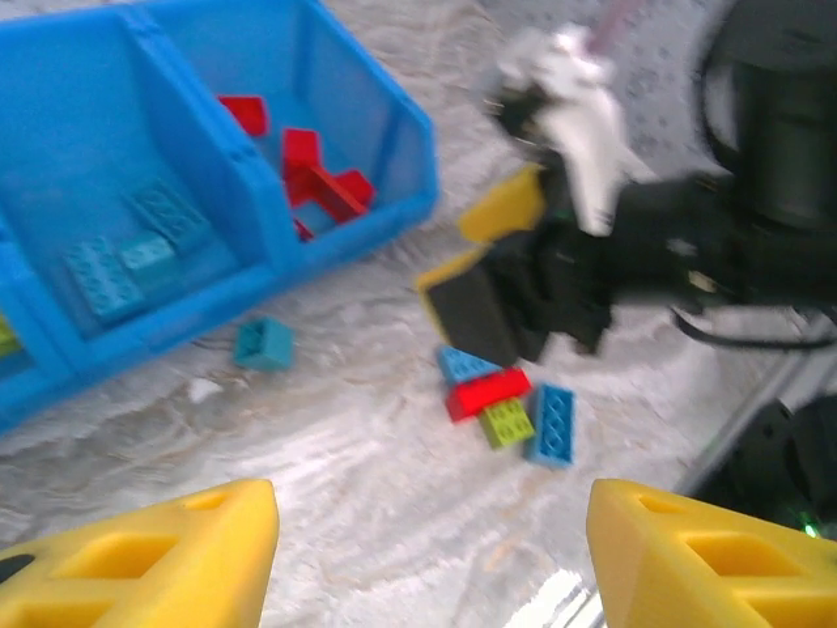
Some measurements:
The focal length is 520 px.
If a wipe transition reveals the image starting from the left edge, is the gripper revealed after or before the yellow-green brick at (506, 425)?
before
If the robot turned its wrist camera as little as possible so that the light-blue lego at (551, 448) ended up dead centre, would it turn left or right?
right
